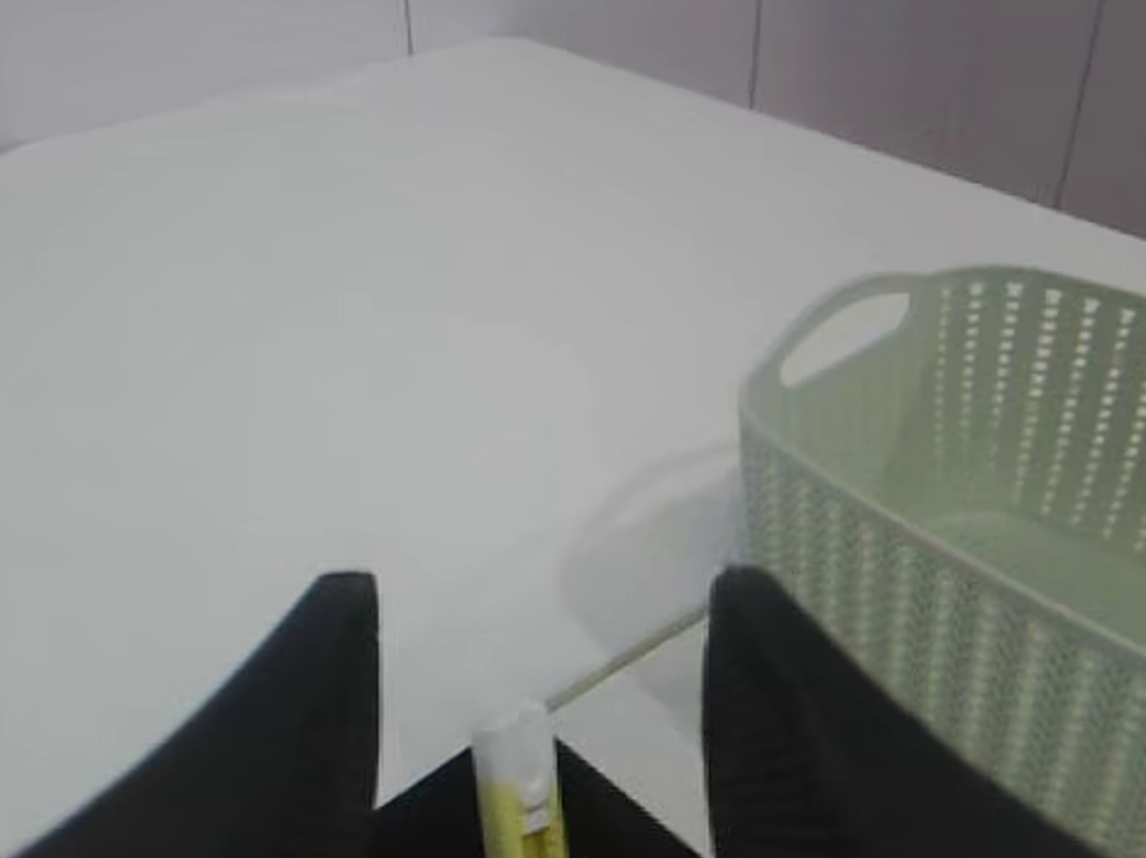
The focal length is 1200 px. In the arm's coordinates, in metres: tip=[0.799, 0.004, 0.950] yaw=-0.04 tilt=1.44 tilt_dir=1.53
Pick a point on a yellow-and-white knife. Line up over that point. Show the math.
Yellow-and-white knife: pixel (524, 847)
Going straight down, the gripper lands: below the picture
Error right in the picture: about -0.001 m
Error up in the picture: about 0.052 m
Picture right, in the arm's axes = (cos(yaw), sin(yaw)) = (cos(-0.04), sin(-0.04)) = (0.999, -0.040)
Picture up, in the arm's axes = (-sin(yaw), cos(yaw)) = (0.040, 0.999)
Move = error right * picture right + error up * picture up = -0.001 * (0.999, -0.040) + 0.052 * (0.040, 0.999) = (0.001, 0.052) m
New position = tip + move = (0.799, 0.004) + (0.001, 0.052) = (0.800, 0.056) m
Distance to move = sqrt(0.001^2 + 0.052^2) = 0.052 m
Lined up before moving (within 0.02 m)? 0.052 >= 0.02, so no
